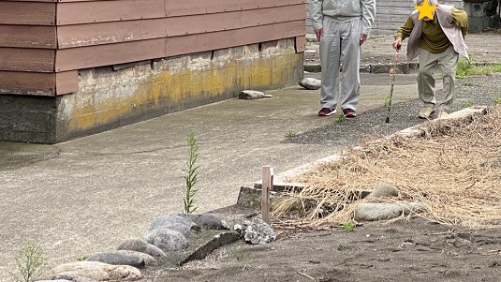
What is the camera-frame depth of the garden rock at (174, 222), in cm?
564.5
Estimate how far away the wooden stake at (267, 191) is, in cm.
589.8
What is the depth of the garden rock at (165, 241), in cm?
533.6
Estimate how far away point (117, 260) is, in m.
5.039
